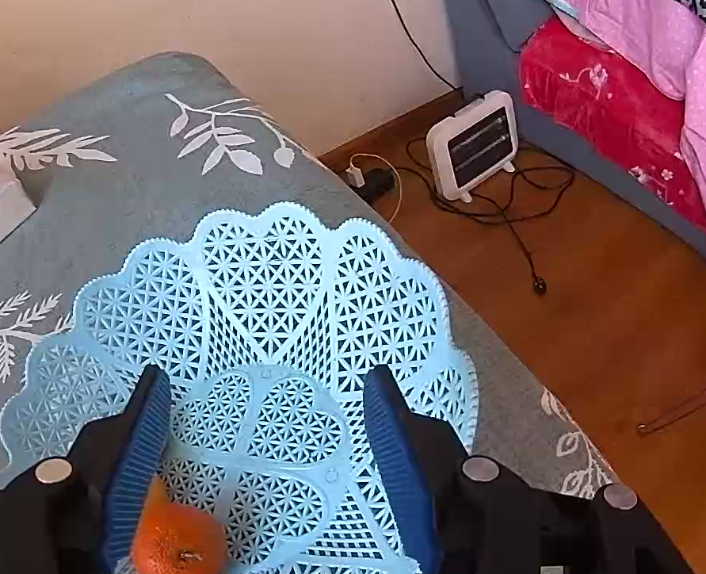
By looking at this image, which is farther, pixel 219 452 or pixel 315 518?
pixel 219 452

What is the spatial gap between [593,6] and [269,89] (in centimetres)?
93.3

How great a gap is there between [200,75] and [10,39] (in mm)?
795

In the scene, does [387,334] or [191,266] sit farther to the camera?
[191,266]

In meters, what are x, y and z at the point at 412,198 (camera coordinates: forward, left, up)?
(1.417, -0.179, 0.256)

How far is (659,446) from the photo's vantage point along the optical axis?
828 millimetres

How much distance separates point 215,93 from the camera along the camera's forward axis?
0.47 metres

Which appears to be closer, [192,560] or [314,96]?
[192,560]

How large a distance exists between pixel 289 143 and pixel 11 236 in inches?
11.23

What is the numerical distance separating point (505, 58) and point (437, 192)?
477 mm

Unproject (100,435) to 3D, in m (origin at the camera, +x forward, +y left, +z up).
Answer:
(0.084, 0.049, -0.031)

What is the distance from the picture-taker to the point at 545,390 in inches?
8.62

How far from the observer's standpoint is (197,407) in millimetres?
234

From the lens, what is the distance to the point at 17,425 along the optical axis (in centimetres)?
19.3

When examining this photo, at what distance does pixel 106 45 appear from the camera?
996 millimetres

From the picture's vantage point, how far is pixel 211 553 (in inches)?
6.53

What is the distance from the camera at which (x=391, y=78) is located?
4.845 ft

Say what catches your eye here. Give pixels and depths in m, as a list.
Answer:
- blue basket (348, 292): 0.219 m
- small orange (179, 553): 0.158 m
